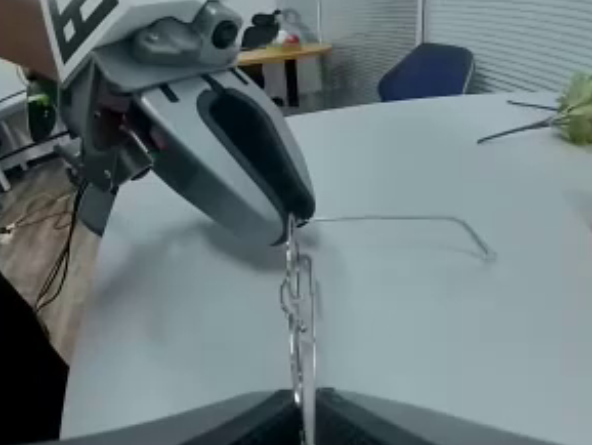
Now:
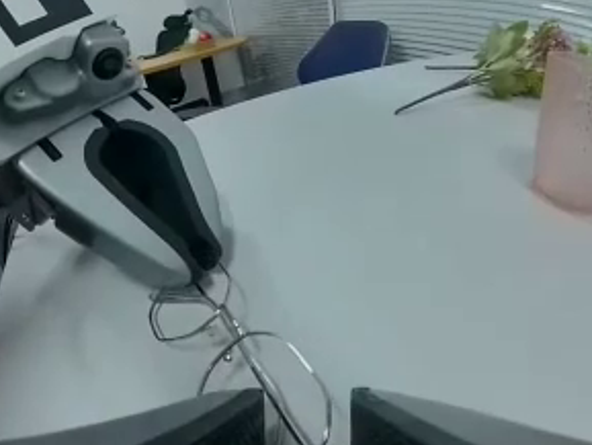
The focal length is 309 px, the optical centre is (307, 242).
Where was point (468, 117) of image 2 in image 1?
[544, 156]
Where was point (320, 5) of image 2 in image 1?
[408, 23]
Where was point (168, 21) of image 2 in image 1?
[257, 18]
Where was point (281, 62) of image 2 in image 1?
[362, 74]
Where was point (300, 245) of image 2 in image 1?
[386, 244]
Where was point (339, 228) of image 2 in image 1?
[420, 236]
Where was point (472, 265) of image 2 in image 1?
[533, 287]
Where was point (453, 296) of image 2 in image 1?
[514, 308]
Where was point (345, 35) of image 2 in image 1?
[430, 57]
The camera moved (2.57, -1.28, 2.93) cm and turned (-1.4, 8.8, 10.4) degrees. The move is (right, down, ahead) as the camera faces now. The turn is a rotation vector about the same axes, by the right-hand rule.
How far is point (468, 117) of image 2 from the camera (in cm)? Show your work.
Match in image 1: (544, 156)
Lens distortion: too large to triangulate
Depth by eye ≈ 32.6 cm
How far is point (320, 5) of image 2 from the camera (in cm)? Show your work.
Match in image 1: (408, 23)
Lens distortion: too large to triangulate
Depth by eye ≈ 111.2 cm
